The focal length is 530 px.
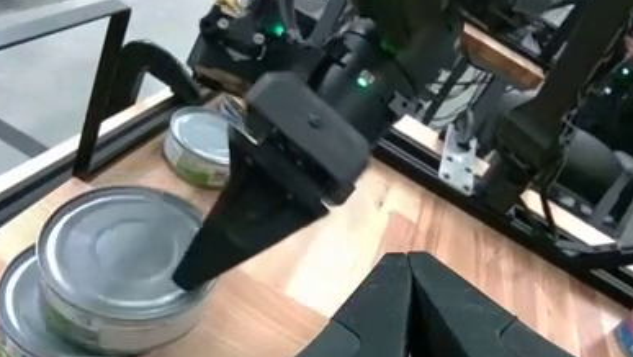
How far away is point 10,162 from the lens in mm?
1616

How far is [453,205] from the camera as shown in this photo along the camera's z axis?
26.97 inches

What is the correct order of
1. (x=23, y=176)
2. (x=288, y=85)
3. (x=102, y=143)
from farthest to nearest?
(x=102, y=143) > (x=23, y=176) > (x=288, y=85)

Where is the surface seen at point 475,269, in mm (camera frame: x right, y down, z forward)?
(182, 104, 591)

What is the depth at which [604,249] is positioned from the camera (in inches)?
26.06

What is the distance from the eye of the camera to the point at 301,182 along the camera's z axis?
23.5 cm

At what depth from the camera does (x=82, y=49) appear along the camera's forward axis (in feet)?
7.356

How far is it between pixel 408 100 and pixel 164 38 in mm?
2525

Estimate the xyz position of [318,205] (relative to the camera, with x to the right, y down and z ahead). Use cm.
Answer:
(0.1, 1.2, 23.8)

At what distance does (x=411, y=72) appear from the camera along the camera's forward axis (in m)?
0.290

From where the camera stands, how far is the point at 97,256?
25.7cm

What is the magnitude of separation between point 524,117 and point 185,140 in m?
0.386

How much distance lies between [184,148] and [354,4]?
0.277 meters

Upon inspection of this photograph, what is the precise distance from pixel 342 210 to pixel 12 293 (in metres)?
0.349

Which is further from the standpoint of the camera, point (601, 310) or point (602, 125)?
point (602, 125)

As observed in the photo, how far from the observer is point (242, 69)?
0.297m

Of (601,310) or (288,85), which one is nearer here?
(288,85)

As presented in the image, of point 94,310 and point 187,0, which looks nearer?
point 94,310

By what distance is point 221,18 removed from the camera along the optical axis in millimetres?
294

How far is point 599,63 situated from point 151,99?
464 mm

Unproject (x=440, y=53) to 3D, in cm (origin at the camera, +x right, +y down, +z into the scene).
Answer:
(7.2, -7.2, 30.0)

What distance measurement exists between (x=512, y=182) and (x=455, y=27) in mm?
408

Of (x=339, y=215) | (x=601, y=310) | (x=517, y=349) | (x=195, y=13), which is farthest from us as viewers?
(x=195, y=13)
